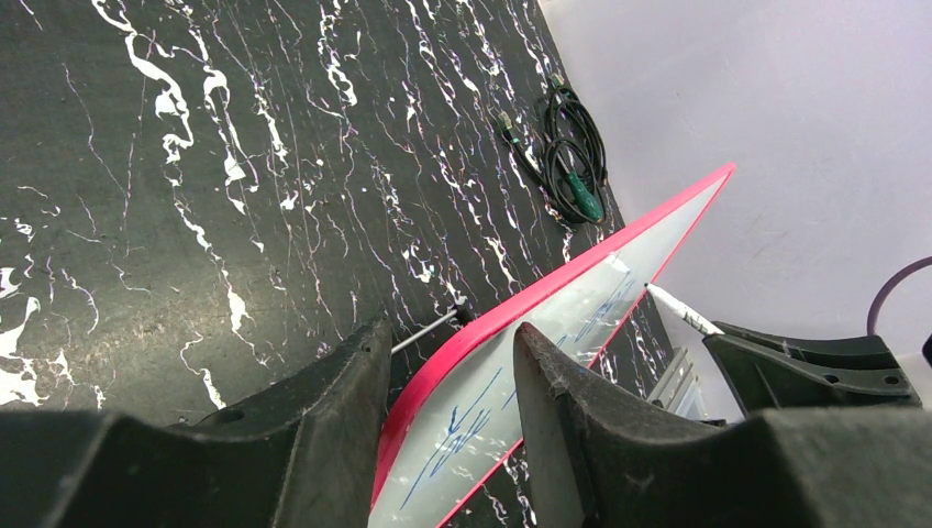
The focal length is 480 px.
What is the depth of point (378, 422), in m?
0.12
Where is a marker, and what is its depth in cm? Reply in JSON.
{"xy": [684, 312], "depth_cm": 35.5}
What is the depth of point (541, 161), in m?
0.71
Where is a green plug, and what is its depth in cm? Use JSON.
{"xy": [587, 204], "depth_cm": 72.7}
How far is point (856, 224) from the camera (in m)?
0.70
